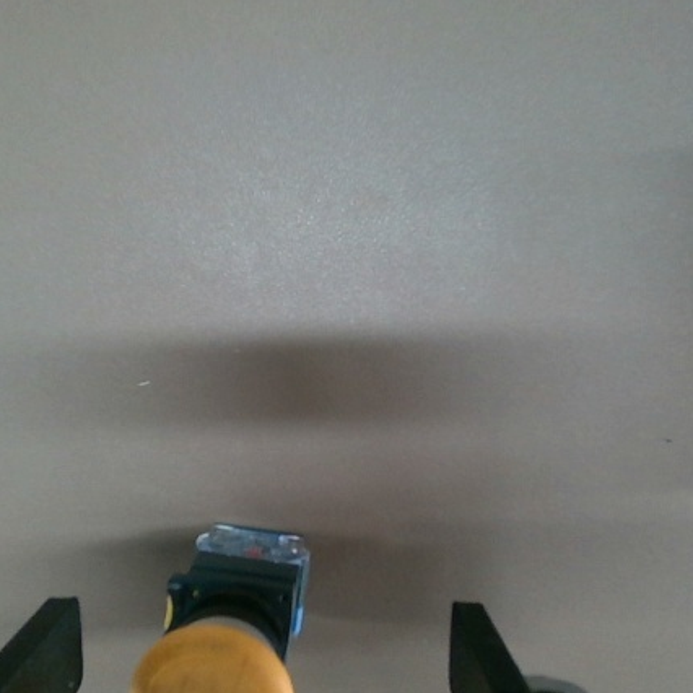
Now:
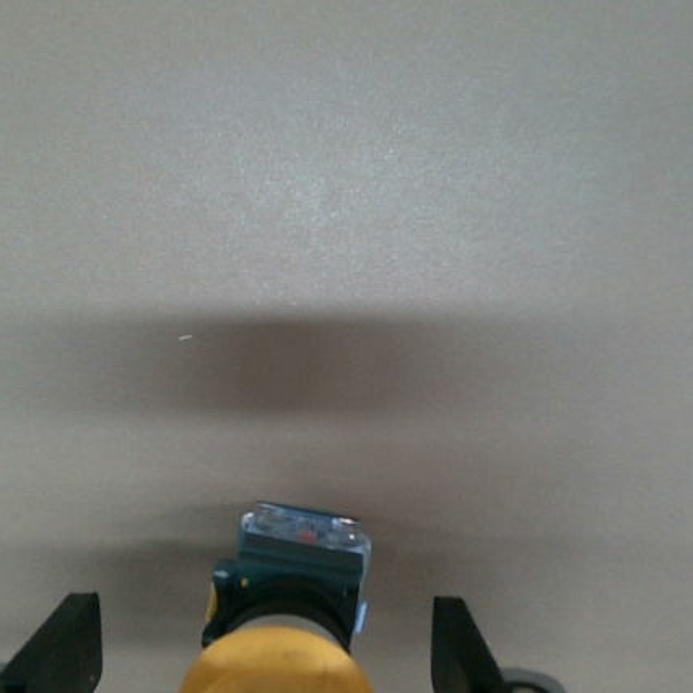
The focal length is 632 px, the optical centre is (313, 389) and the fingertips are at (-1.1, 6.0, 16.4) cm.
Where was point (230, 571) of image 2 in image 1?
[182, 584]
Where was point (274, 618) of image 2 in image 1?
[212, 619]
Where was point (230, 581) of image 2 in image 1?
[182, 592]
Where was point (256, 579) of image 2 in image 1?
[205, 589]
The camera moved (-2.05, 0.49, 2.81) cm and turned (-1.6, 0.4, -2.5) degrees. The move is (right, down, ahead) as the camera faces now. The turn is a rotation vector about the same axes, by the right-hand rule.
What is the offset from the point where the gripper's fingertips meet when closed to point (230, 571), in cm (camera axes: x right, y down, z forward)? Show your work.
In image 1: (182, 584)
Lens distortion: small
Corrected for the turn = (182, 584) rotated by (1.6, -0.4, 2.5) degrees = (171, 559)
Disparity in x = 171 − 230 = -59 px
Pixels from centre = 171 − 313 = -142 px
Depth = (focal length × move right − pixels from centre × move ahead) / disparity = (632 × (-2.05) − (-142) × 2.81) / (-59) = (-1295.6 − (-399.02)) / (-59) = -896.58 / (-59) = 15.2 cm
Right of the camera = (x − centre x) × depth / focal length = (230 − 313) × 15.2 / 632 = -2.0 cm
Down from the camera = (y − centre y) × depth / focal length = (571 − 389) × 15.2 / 632 = 4.4 cm
Offset = (right, down, depth) − fingertips = (-2.0, 4.4, 15.2) − (-1.1, 6.0, 16.4) = (-0.9, -1.6, -1.2) cm
Between the fingers? maybe
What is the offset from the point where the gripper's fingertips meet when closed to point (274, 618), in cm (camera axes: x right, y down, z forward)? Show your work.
In image 1: (212, 619)
Lens distortion: small
Corrected for the turn = (212, 619) rotated by (1.6, -0.4, 2.5) degrees = (199, 595)
Disparity in x = 199 − 274 = -75 px
Pixels from centre = 199 − 313 = -114 px
Depth = (focal length × move right − pixels from centre × move ahead) / disparity = (632 × (-2.05) − (-114) × 2.81) / (-75) = (-1295.6 − (-320.34)) / (-75) = -975.26 / (-75) = 13.0 cm
Right of the camera = (x − centre x) × depth / focal length = (274 − 313) × 13.0 / 632 = -0.8 cm
Down from the camera = (y − centre y) × depth / focal length = (618 − 389) × 13.0 / 632 = 4.7 cm
Offset = (right, down, depth) − fingertips = (-0.8, 4.7, 13.0) − (-1.1, 6.0, 16.4) = (0.3, -1.3, -3.4) cm
Between the fingers? maybe
